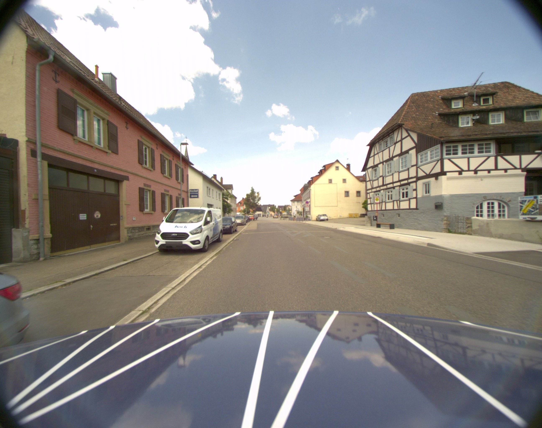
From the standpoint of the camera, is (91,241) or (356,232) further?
(356,232)

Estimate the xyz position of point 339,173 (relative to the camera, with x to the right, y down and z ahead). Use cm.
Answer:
(1540, -974, 4368)

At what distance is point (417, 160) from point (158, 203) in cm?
2002

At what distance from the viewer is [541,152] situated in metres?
11.5

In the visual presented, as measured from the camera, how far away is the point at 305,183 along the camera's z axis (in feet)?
186

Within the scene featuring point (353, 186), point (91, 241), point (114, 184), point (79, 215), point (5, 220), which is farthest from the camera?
point (353, 186)

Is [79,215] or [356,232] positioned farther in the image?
[356,232]

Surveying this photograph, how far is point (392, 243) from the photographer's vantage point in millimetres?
10376

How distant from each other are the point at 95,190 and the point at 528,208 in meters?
21.1

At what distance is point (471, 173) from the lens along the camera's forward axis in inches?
477

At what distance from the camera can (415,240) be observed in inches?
400

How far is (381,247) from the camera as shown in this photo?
30.5 ft

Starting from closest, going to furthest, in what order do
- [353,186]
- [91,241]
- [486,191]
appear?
1. [91,241]
2. [486,191]
3. [353,186]

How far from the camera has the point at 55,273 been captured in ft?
17.5

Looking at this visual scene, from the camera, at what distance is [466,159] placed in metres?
12.1

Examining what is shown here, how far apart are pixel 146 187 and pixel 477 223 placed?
20.2 metres

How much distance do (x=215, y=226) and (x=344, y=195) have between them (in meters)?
39.3

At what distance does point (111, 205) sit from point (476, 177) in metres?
21.8

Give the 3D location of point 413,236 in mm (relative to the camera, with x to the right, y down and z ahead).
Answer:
(8699, 1241, 11725)

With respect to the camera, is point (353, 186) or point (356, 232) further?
point (353, 186)

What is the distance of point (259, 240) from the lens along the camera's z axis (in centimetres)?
1257

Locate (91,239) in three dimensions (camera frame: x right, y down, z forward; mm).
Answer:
(-8550, 1116, 8990)

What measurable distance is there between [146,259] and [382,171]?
2046 centimetres
